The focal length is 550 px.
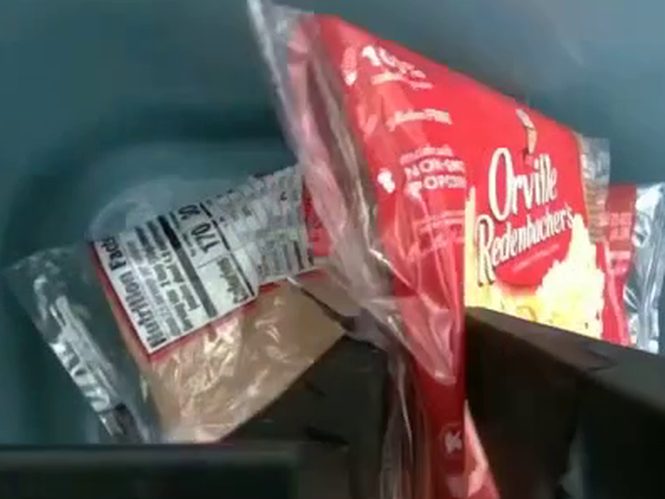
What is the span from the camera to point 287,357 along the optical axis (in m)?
0.142

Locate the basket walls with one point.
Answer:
[83,84]

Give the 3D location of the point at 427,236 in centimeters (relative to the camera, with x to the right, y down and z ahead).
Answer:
(1.6, -0.2, 9.0)

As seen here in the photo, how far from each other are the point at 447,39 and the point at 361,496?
119 mm

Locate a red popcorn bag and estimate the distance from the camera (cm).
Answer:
[504,220], 11.3 cm

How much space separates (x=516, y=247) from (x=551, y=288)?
17 millimetres

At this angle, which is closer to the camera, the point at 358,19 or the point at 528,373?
the point at 528,373

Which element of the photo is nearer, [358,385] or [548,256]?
[358,385]

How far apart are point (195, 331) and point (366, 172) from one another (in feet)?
0.250

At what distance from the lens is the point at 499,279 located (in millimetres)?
111

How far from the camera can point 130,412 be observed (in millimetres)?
150

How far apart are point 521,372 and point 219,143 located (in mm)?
141

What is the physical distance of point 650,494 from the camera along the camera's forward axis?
0.041 metres

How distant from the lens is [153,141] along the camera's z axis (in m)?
0.177

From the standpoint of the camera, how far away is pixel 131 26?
4.68 inches

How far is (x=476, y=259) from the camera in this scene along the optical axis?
0.106 metres

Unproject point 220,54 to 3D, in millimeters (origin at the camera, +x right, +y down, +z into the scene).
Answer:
(-29, -50, 142)

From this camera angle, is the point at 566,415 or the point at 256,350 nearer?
the point at 566,415

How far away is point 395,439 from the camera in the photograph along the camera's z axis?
0.090 meters
